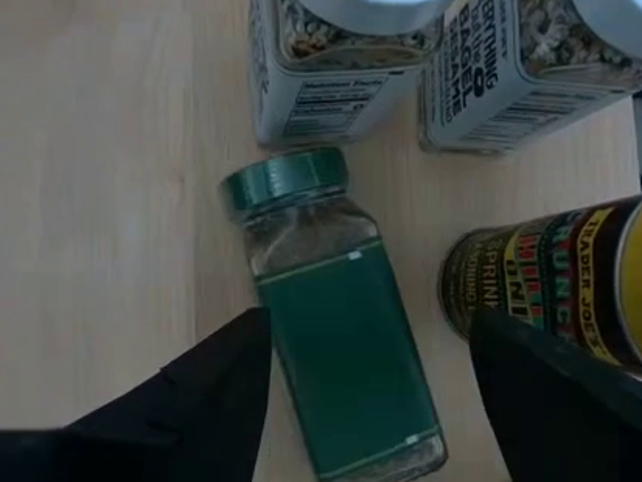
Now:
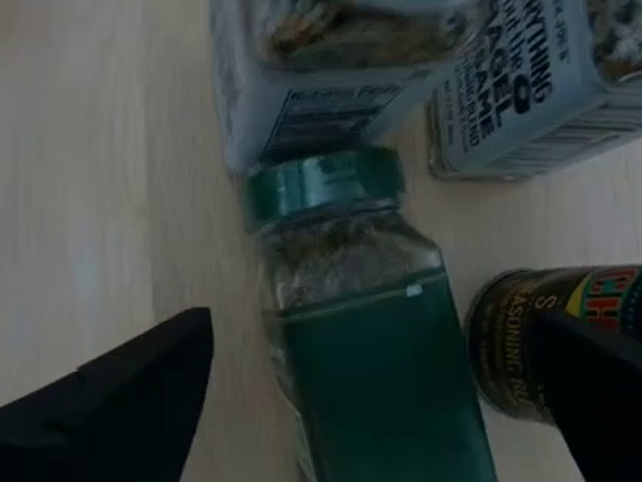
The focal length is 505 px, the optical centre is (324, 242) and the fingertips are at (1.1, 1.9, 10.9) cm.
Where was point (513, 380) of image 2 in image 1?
[469, 308]
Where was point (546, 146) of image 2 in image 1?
[502, 125]
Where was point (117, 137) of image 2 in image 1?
[163, 115]
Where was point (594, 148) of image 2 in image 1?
[546, 127]
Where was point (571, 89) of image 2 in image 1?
[509, 79]
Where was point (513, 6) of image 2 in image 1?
[477, 14]
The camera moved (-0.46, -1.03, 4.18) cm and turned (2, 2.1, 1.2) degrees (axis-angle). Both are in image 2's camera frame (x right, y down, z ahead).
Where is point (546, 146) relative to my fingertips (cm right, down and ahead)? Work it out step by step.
Same point in image 1: (502, 125)
Lens distortion: small
Corrected for the turn = (502, 125) rotated by (-2, -2.1, -1.2) degrees = (478, 141)
Shift in x = 478 - 546 = -68 px
Pixels from centre = 478 - 324 = 154 px
Depth = (focal length · move right - pixels from centre · move ahead) / shift = (505 · (-0.46) - 154 · 4.18) / (-68) = (-232.3 - 643.72) / (-68) = -876.02 / (-68) = 12.9 cm
Right of the camera = (x - centre x) · depth / focal length = (546 - 324) · 12.9 / 505 = 5.7 cm
Down from the camera = (y - centre y) · depth / focal length = (146 - 242) · 12.9 / 505 = -2.5 cm
From the fingertips = (right, down, depth) - fingertips = (5.7, -2.5, 12.9) - (1.1, 1.9, 10.9) = (4.6, -4.4, 2.0) cm
Between the fingers? no
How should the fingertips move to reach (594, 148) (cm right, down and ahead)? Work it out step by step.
Same point in image 1: (546, 127)
Lens distortion: small
Corrected for the turn = (546, 127) rotated by (-2, -2.1, -1.2) degrees = (521, 143)
Shift in x = 521 - 594 = -73 px
Pixels from centre = 521 - 324 = 197 px
Depth = (focal length · move right - pixels from centre · move ahead) / shift = (505 · (-0.46) - 197 · 4.18) / (-73) = (-232.3 - 823.46) / (-73) = -1055.76 / (-73) = 14.5 cm
Right of the camera = (x - centre x) · depth / focal length = (594 - 324) · 14.5 / 505 = 7.8 cm
Down from the camera = (y - centre y) · depth / focal length = (148 - 242) · 14.5 / 505 = -2.7 cm
From the fingertips = (right, down, depth) - fingertips = (7.8, -2.7, 14.5) - (1.1, 1.9, 10.9) = (6.7, -4.6, 3.6) cm
Between the fingers? no
